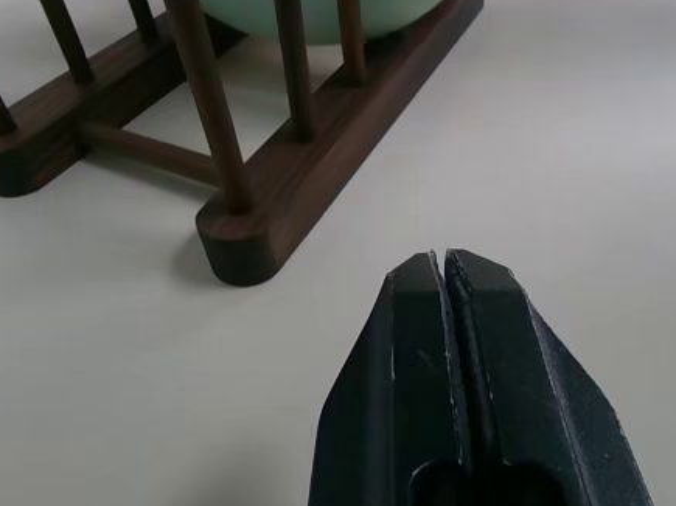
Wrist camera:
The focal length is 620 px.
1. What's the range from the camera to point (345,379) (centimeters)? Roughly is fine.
About 7 centimeters from the camera.
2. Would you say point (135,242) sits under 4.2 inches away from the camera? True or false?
false
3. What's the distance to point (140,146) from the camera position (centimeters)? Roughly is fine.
I'd estimate 22 centimeters.
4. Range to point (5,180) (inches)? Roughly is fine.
It's about 9 inches away.
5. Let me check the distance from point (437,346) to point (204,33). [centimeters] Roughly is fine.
Just about 11 centimeters.
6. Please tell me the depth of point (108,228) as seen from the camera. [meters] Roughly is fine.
0.21 meters from the camera.
